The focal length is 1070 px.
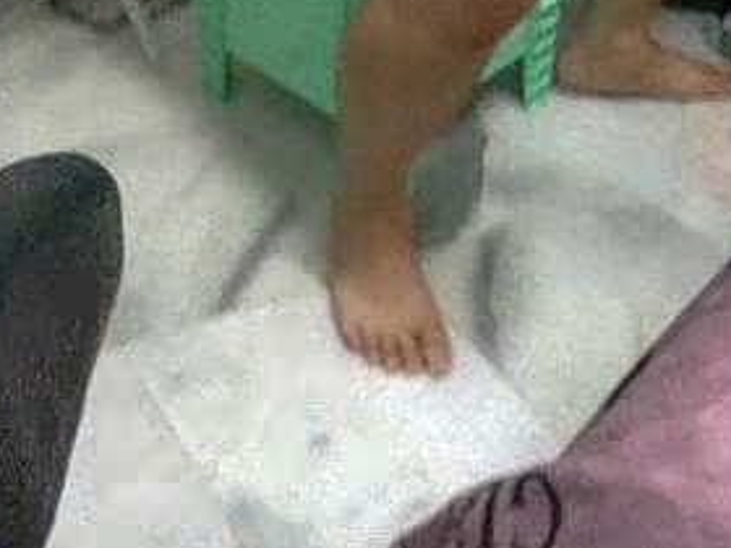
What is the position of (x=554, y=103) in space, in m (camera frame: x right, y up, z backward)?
(0.225, 0.203, -1.248)

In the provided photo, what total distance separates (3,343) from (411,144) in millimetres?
859

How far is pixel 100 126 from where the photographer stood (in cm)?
119.5

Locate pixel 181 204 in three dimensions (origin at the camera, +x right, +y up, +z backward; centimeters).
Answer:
(-19.3, 7.3, -112.3)

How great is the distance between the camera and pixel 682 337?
0.603 metres

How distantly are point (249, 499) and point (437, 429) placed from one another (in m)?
0.175

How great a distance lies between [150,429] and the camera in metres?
0.952

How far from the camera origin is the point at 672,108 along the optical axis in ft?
4.102

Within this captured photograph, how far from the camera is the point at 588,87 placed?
4.091 ft

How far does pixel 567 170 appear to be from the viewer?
118.0 cm

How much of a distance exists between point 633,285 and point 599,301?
0.043 m

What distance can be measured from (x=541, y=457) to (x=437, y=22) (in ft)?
1.313

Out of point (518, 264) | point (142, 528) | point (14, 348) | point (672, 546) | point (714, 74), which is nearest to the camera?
point (14, 348)

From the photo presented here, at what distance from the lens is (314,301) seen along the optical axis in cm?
104.8

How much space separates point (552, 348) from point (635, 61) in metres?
0.385

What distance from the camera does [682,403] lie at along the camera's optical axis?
1.684ft

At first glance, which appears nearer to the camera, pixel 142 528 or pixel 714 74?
pixel 142 528

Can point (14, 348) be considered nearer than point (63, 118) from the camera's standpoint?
Yes

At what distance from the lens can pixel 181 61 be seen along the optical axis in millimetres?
1270

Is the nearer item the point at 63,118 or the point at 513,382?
the point at 513,382

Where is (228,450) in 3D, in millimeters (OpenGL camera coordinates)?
(-117, -150, -942)

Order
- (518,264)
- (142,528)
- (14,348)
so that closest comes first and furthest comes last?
1. (14,348)
2. (142,528)
3. (518,264)

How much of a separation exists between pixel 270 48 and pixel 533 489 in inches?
27.71
